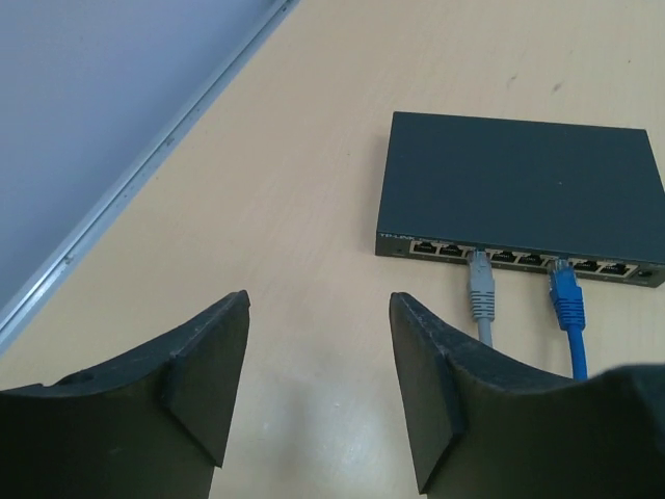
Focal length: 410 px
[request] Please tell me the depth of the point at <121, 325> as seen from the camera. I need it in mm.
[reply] I'd estimate 229 mm.
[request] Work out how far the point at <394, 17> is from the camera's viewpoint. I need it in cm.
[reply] Maybe 37.3 cm.
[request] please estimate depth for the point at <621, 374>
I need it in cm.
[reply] Maybe 3.5 cm.
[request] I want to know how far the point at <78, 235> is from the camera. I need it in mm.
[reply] 291 mm.
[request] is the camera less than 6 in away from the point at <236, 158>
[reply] no
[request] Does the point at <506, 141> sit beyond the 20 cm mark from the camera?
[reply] yes
